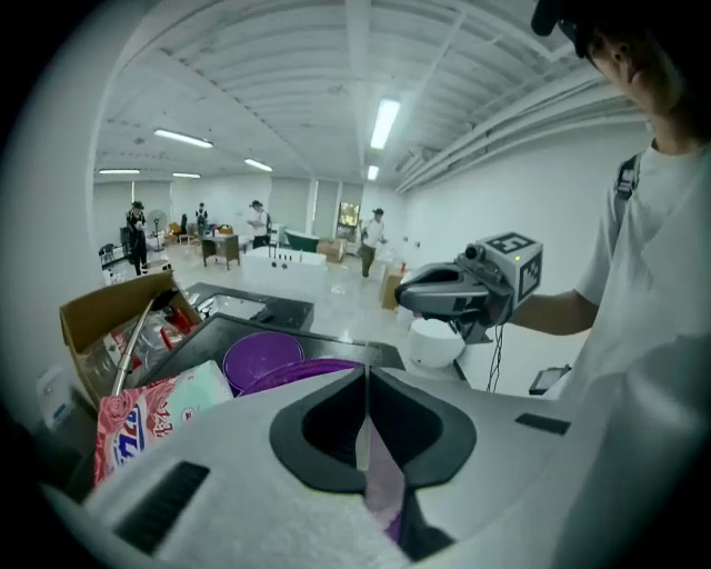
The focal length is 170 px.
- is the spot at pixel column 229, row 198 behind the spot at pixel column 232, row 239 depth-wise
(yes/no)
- yes
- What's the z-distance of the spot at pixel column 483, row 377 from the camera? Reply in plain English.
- The spot at pixel column 483, row 377 appears at a camera distance of 1.33 metres.
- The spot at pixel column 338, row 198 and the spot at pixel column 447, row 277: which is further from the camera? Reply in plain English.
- Checking the spot at pixel column 338, row 198 against the spot at pixel column 447, row 277, the farther from the camera turns out to be the spot at pixel column 338, row 198.
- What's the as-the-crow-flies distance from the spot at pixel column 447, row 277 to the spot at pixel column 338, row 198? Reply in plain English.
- The Euclidean distance from the spot at pixel column 447, row 277 to the spot at pixel column 338, row 198 measures 5.17 metres.
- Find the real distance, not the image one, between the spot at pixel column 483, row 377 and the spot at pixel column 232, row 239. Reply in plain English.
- The vector from the spot at pixel column 483, row 377 to the spot at pixel column 232, row 239 has a length of 5.00 metres.
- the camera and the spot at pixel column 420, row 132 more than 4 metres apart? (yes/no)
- no
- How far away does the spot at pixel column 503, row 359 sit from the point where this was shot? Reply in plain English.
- Seen from the camera, the spot at pixel column 503, row 359 lies at a depth of 1.17 metres.
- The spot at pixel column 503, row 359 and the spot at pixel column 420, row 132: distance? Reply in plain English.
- Measured in 3D, the distance from the spot at pixel column 503, row 359 to the spot at pixel column 420, row 132 is 2.94 metres.
